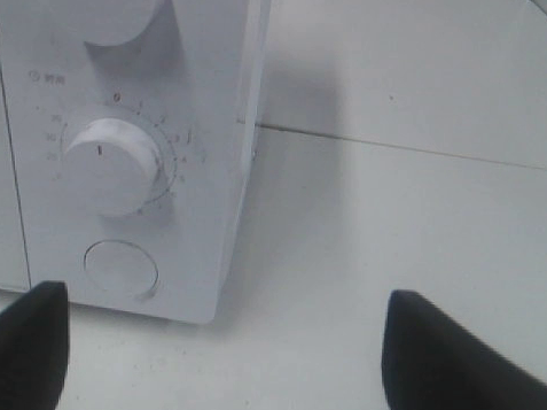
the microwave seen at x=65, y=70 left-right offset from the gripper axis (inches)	left by 2.4
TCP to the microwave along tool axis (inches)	4.6
